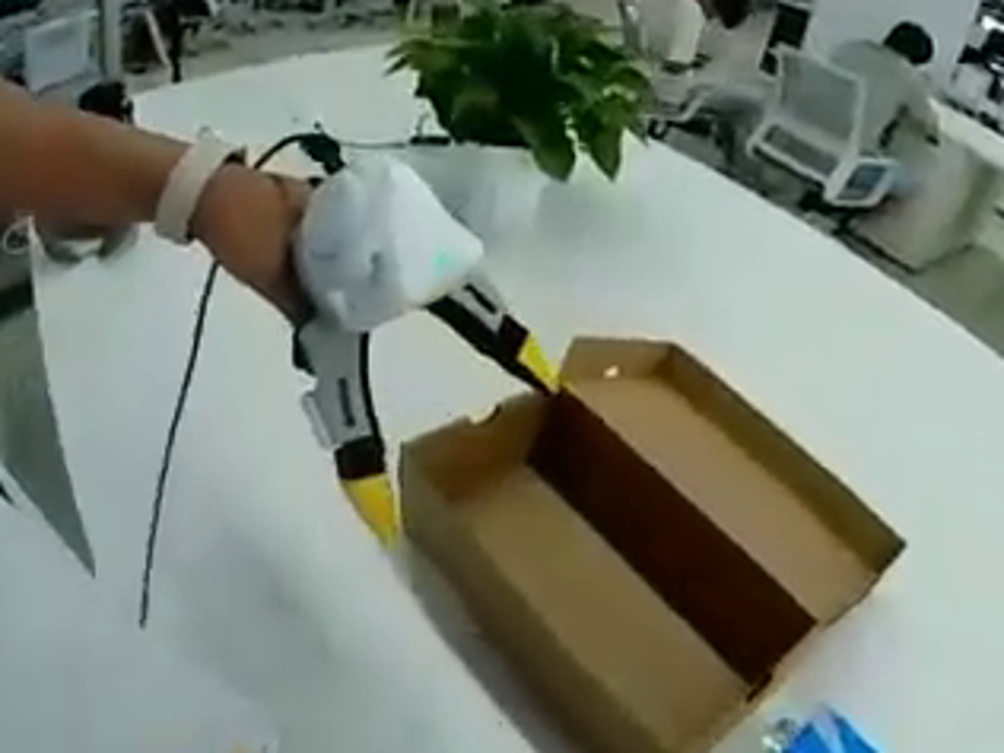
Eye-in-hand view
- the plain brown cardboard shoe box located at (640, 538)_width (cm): 30.1
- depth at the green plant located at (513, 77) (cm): 73.0
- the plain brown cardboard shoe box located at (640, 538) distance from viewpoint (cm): 53.7
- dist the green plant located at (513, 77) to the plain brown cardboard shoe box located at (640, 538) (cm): 60.1
